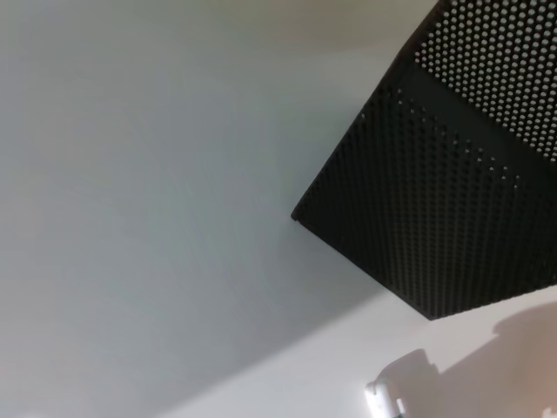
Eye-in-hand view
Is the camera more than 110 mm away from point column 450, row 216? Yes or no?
Yes.

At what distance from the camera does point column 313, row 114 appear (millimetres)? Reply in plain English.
Roughly 236 mm from the viewpoint.

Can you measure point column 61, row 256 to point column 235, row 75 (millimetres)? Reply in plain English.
It comes to 105 mm.

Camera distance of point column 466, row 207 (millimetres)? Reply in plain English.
It's 142 mm away.

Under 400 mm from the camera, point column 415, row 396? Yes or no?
Yes.

